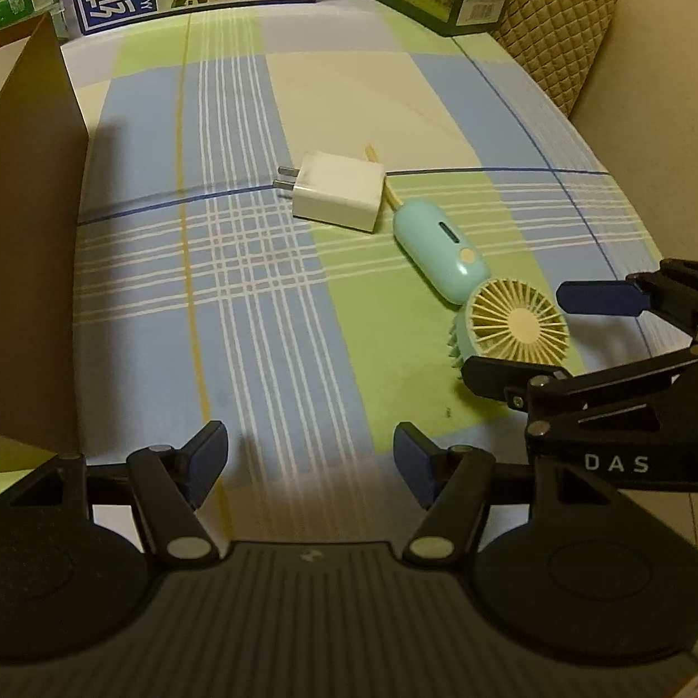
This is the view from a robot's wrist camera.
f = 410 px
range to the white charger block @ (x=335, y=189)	229 mm.
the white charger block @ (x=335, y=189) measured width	51 mm.
